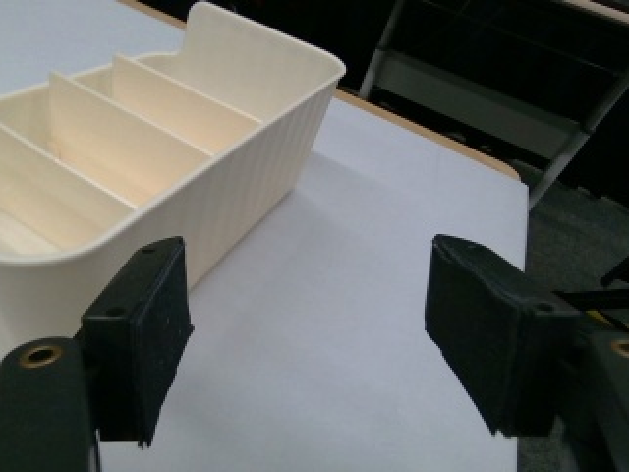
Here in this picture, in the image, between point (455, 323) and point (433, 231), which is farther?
point (433, 231)

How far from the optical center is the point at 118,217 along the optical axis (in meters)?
0.18

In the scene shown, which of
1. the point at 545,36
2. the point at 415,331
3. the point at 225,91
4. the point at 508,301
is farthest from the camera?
the point at 545,36

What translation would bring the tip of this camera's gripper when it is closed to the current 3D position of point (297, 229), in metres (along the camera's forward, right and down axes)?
(0.179, -0.010, -0.011)

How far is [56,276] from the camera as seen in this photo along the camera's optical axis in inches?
4.37

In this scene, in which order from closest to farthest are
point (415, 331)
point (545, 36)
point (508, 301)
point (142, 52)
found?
1. point (508, 301)
2. point (415, 331)
3. point (142, 52)
4. point (545, 36)

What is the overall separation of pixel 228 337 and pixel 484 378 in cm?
15.6

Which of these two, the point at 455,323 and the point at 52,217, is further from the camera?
the point at 52,217

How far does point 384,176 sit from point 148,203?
273 mm

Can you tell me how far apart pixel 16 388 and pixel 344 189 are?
30.3 centimetres

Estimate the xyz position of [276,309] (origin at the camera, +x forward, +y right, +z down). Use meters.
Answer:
(0.238, -0.022, 0.041)

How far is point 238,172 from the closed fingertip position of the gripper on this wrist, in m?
0.09

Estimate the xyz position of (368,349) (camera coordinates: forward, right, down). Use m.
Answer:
(0.239, 0.029, 0.062)

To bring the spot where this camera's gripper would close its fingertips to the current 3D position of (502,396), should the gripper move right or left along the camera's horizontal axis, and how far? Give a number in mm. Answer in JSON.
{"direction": "right", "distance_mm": 34}

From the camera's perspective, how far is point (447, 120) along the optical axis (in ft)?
5.87

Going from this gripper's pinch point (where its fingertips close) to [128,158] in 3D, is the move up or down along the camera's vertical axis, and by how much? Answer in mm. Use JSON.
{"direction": "up", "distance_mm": 50}

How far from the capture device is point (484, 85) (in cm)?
165.5

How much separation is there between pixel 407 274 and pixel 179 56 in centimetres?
22.9

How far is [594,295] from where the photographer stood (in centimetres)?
126.7

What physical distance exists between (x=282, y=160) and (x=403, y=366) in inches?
5.26

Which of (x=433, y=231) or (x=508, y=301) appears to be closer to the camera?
(x=508, y=301)

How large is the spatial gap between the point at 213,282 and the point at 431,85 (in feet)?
5.45

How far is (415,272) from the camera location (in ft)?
0.98

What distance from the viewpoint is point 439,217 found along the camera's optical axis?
14.07 inches

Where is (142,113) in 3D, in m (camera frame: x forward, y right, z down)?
(0.275, -0.115, -0.082)

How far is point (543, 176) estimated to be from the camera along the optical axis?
5.510 feet

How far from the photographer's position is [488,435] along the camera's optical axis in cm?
22.4
